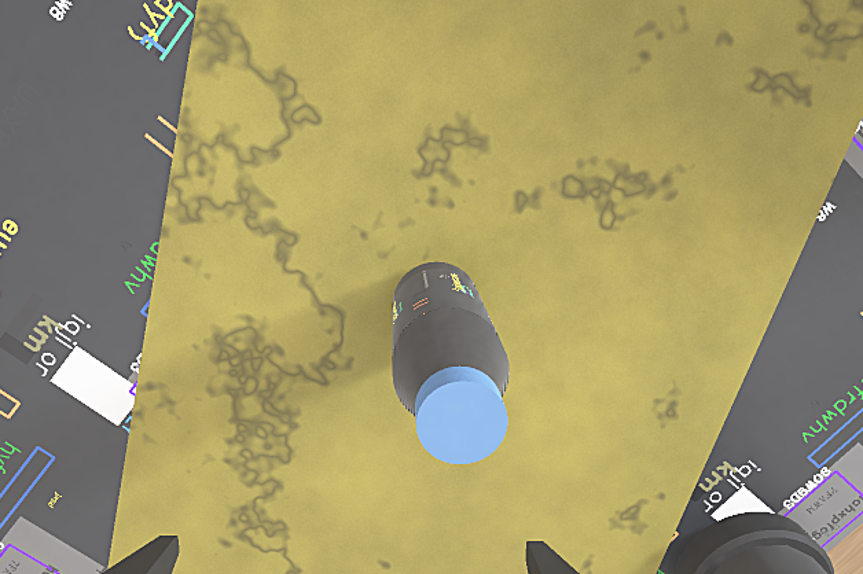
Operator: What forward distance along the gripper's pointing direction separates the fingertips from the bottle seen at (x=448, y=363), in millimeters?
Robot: Approximately 87 mm.
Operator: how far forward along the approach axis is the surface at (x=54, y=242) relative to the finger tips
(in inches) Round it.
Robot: 8 in from the fingertips.
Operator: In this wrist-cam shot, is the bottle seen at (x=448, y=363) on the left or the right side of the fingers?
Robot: Looks like right.
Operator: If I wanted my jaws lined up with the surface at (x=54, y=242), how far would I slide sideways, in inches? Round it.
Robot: Just about 6 in left.
